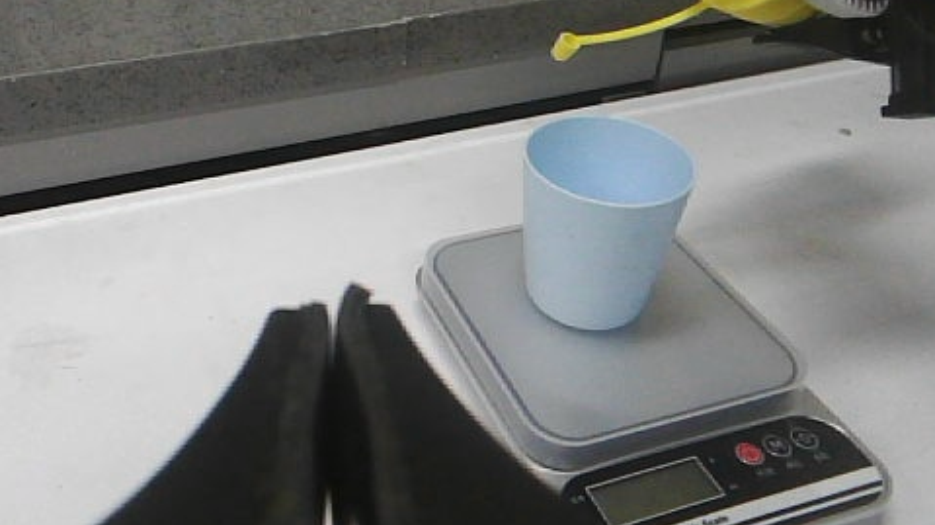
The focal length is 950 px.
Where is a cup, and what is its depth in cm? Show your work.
Position in the image: (608, 180)
Edge pixels: (609, 118), (609, 328)
Size in the image = 328 - 118 = 210 px
True size ≈ 10.0 cm
Distance from the camera = focal length * true size / size in the image = 950 * 10.0 / 210 = 45.2 cm
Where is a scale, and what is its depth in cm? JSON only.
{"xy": [676, 426], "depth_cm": 41.7}
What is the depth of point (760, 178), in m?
0.632
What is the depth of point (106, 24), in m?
0.613
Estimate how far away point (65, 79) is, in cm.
56.4
